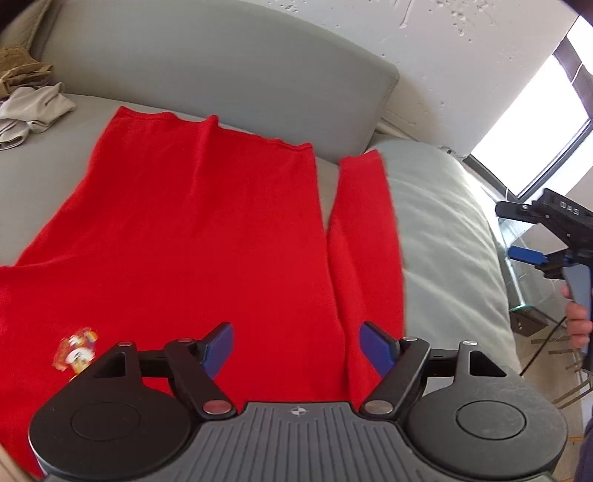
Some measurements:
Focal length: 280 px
### depth check: the surface at <413, 371> vs the surface at <164, 185>, which is farther
Tell me briefly.
The surface at <164, 185>, I'd say.

### depth check: the surface at <263, 260> vs the surface at <304, 63>, which is farther
Tell me briefly.
The surface at <304, 63>, I'd say.

### depth check: the surface at <336, 290> vs the surface at <135, 365>, which is farther
Tell me briefly.
The surface at <336, 290>, I'd say.

### How far from the camera would you say the surface at <248, 327> is in cm? Answer in a sentence.
It's roughly 25.4cm from the lens.

### What distance is there between the surface at <304, 63> and the surface at <164, 185> in cm? Tell me briefly.
Roughly 34.9cm.

